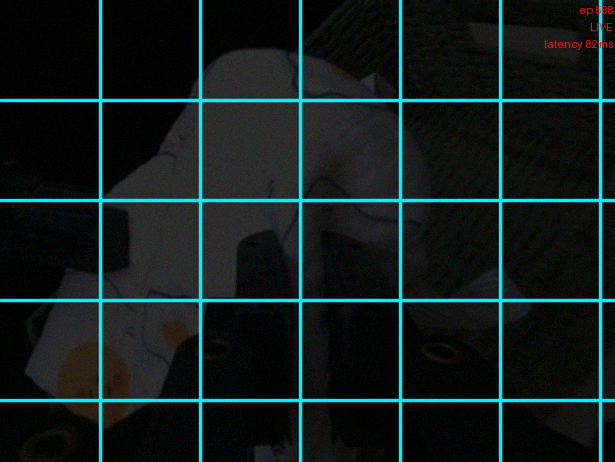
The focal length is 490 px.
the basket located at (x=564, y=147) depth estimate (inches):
14.3
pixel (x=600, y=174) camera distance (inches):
13.4
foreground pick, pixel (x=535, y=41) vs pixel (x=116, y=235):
pixel (x=116, y=235)
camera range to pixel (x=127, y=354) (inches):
6.4
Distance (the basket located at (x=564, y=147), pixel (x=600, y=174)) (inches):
1.3
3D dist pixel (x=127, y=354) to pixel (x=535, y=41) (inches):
17.0
